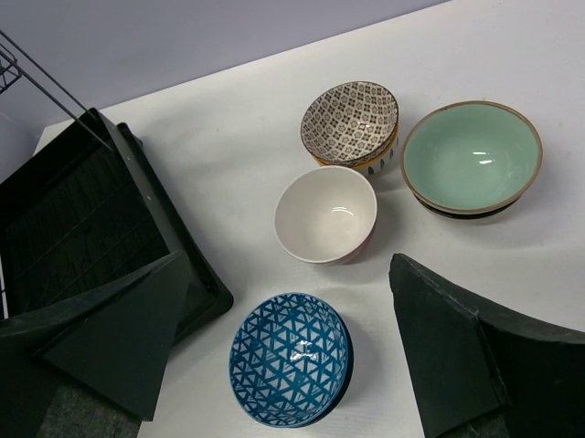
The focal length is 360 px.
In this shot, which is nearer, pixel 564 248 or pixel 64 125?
pixel 564 248

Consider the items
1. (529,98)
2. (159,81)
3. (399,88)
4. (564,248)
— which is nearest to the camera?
(564,248)

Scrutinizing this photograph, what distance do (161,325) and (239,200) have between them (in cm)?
40.3

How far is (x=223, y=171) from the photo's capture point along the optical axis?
55.6cm

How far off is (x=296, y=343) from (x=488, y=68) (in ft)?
1.372

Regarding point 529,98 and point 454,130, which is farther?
point 529,98

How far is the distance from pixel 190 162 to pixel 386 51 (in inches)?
13.93

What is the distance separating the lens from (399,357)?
1.164 feet

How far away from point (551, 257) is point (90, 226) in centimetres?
63.0

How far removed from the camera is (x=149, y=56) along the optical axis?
0.646 meters

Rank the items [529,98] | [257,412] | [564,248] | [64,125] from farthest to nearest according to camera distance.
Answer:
[64,125] > [529,98] > [564,248] > [257,412]

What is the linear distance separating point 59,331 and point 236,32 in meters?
0.626

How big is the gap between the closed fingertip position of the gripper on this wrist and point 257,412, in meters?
0.226

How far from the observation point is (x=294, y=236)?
1.351ft

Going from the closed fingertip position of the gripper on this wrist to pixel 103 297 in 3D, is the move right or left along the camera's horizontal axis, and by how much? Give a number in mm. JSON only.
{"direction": "left", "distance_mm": 46}

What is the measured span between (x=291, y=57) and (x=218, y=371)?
0.501 meters

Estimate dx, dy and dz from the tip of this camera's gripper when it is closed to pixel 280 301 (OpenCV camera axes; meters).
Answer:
(-0.014, 0.067, 0.213)

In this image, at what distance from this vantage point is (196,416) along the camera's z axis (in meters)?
0.403

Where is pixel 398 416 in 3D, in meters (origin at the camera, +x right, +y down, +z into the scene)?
(0.092, 0.187, 0.334)

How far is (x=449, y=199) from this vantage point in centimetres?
35.5

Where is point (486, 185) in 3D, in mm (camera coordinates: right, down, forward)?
(183, -31, 349)

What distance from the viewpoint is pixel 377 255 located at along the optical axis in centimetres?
40.9

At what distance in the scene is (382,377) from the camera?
353 mm

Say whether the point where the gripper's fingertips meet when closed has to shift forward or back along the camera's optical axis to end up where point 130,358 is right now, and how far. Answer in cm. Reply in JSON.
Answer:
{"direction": "back", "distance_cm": 4.9}

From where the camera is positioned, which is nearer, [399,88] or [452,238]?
[452,238]

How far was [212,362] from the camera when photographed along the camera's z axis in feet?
1.393

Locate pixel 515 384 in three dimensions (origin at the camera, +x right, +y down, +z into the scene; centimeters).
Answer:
(3.7, 2.9, 6.1)
